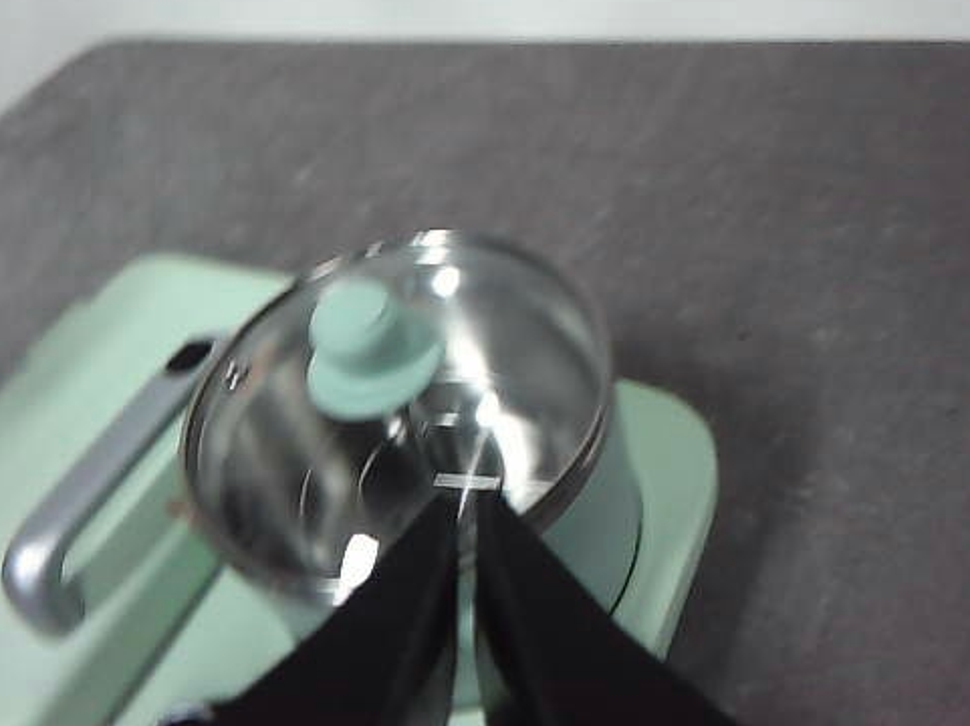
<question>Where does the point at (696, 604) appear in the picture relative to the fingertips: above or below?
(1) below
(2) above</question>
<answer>(1) below</answer>
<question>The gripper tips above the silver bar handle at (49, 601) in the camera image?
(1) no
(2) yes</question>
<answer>(2) yes</answer>
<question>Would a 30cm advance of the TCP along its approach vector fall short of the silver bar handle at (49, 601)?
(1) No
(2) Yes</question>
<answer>(1) No</answer>
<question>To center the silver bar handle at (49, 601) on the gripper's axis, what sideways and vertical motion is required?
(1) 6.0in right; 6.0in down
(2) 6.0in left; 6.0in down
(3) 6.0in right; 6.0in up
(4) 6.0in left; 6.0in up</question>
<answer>(2) 6.0in left; 6.0in down</answer>
